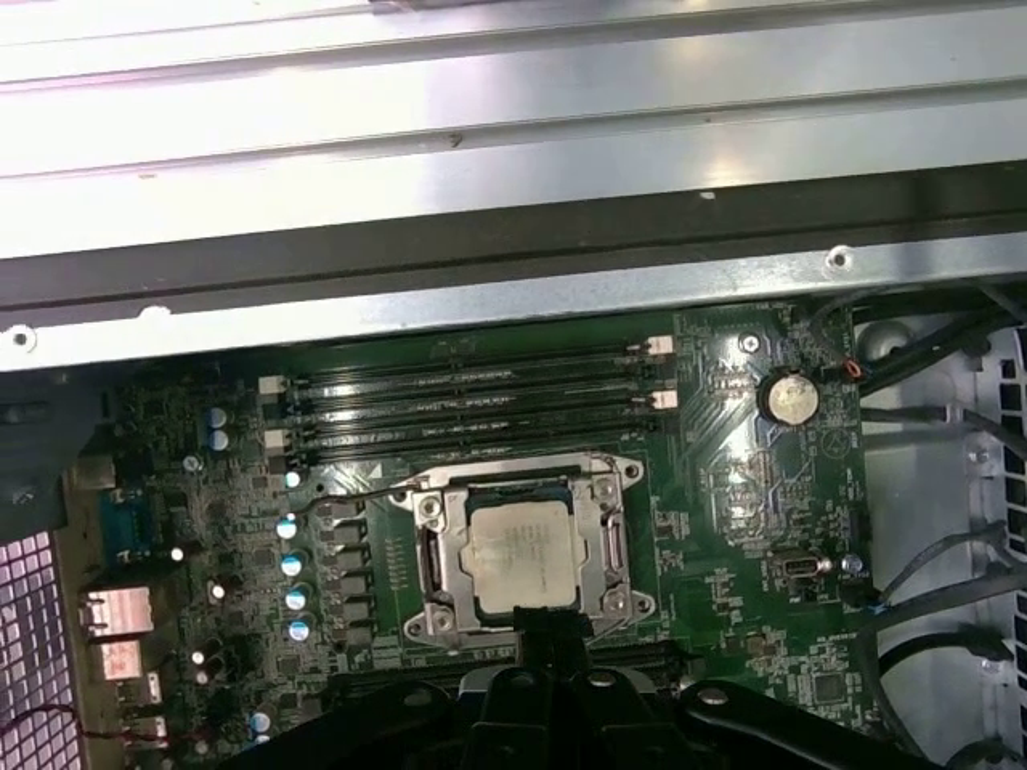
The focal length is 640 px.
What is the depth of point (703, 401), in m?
0.260
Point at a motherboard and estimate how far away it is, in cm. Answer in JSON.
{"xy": [332, 520], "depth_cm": 25.9}
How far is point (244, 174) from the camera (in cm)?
28.0
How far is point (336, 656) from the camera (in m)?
0.262
